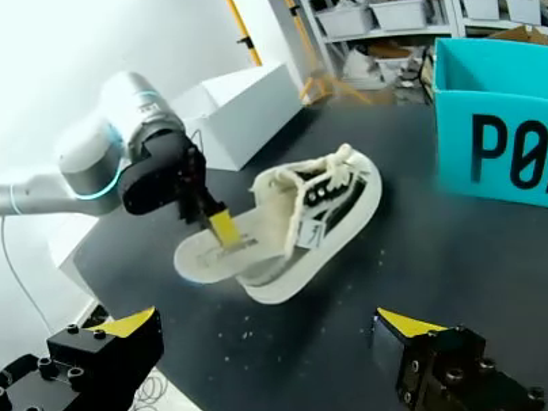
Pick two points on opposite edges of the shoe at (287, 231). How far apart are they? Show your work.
Actual span ~ 12.6 cm
Edges: (253, 191), (320, 268)
Span in pixels = sqrt((320 - 253)**2 + (268 - 191)**2) = 102 px
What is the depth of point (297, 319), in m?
0.312
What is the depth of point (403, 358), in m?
0.075
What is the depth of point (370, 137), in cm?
52.0
